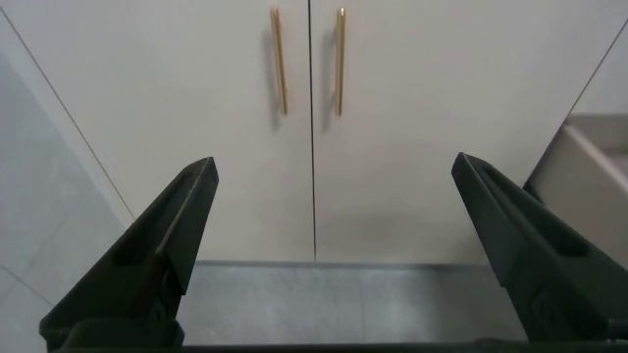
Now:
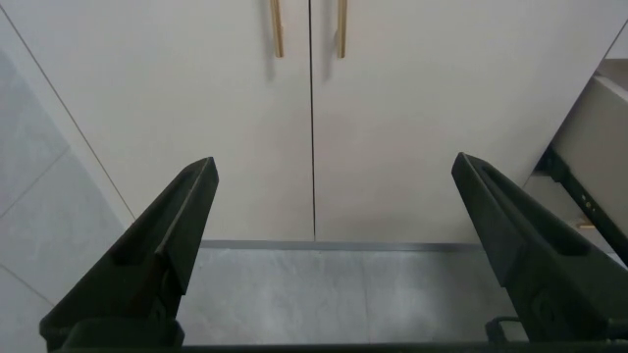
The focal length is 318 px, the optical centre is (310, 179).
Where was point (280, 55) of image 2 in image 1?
[284, 111]
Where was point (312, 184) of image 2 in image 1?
[313, 213]
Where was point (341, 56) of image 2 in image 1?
[339, 113]
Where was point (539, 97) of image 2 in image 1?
[516, 142]
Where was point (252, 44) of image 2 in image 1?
[260, 100]
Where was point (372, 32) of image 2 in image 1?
[366, 91]
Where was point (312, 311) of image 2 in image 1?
[313, 326]
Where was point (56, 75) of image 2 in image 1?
[85, 123]
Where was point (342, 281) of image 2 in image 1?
[341, 298]
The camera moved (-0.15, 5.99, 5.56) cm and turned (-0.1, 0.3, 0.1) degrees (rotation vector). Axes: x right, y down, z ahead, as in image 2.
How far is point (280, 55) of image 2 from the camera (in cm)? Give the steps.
Same point in image 1: (284, 111)
Lens distortion: small
With the camera's turn undone = (284, 111) rotated by (0.1, -0.3, -0.1) degrees = (282, 110)
Disparity in y = 110 - 55 = 55 px
Pixels from centre = 110 - 179 = -69 px
Depth = (focal length * move down - pixels from centre * move ahead) / disparity = (318 * 5.99 - (-69) * 5.56) / 55 = (1904.82 - (-383.64)) / 55 = 2288.46 / 55 = 41.6 cm
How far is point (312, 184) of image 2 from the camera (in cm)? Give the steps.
Same point in image 1: (313, 213)
Lens distortion: small
With the camera's turn undone = (313, 213) rotated by (0.1, -0.3, -0.1) degrees = (311, 212)
Disparity in y = 212 - 184 = 28 px
Pixels from centre = 212 - 179 = 33 px
Depth = (focal length * move down - pixels from centre * move ahead) / disparity = (318 * 5.99 - 33 * 5.56) / 28 = (1904.82 - 183.48) / 28 = 1721.34 / 28 = 61.5 cm
